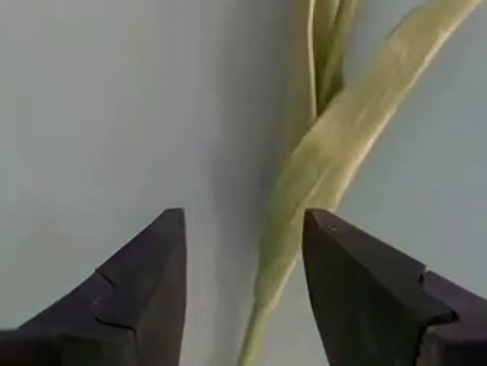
Euclidean distance to the stem at pixel x=248, y=345 from fingertips = 6 cm
Euclidean distance to the pale leaf at pixel x=344, y=138 from fingertips = 4 cm
